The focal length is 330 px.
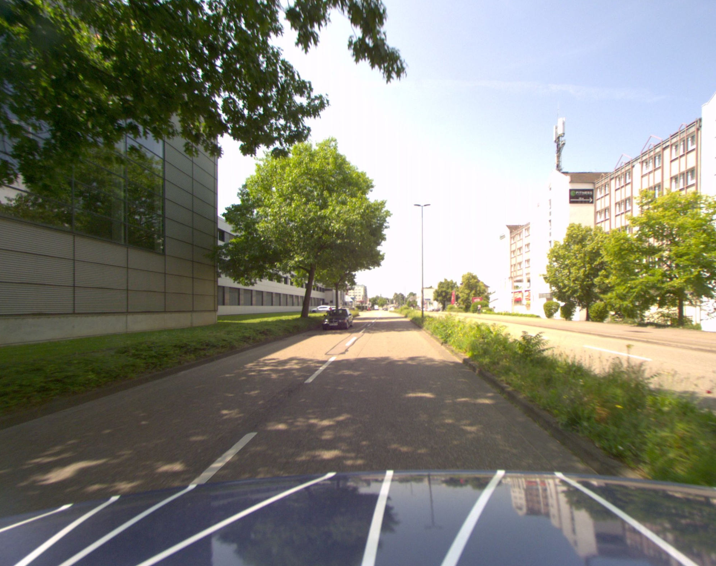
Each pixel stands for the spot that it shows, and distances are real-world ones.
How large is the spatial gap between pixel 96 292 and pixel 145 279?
3.10 meters

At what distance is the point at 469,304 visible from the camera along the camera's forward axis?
67.6 metres

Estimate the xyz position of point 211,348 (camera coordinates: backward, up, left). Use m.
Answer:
(-10.73, -2.08, 4.51)

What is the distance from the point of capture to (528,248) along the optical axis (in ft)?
191

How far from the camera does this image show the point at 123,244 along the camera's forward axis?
17.7 meters

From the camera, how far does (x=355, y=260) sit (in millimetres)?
26017

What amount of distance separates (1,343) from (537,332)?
77.2 ft

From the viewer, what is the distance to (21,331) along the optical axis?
12.8 m

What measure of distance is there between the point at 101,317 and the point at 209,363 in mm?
9604

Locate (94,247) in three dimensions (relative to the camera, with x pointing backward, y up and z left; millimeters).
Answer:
(-15906, 1478, 11443)

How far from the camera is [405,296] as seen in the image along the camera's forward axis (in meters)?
65.6

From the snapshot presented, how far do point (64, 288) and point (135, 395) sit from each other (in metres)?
10.6

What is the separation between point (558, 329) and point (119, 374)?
21981mm

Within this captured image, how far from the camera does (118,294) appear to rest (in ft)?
55.8

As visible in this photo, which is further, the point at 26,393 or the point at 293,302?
the point at 293,302

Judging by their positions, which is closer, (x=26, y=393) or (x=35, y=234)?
(x=26, y=393)

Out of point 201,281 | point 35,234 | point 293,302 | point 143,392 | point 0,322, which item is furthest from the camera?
point 293,302

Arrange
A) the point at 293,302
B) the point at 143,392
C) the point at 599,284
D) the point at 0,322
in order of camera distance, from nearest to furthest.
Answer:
the point at 143,392
the point at 0,322
the point at 599,284
the point at 293,302

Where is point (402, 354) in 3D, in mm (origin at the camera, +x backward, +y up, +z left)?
(-10430, -2335, -1519)

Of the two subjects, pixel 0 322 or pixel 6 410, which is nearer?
pixel 6 410

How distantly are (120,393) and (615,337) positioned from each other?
18.9 metres

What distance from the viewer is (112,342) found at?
14123 mm

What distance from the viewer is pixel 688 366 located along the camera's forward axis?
787 cm
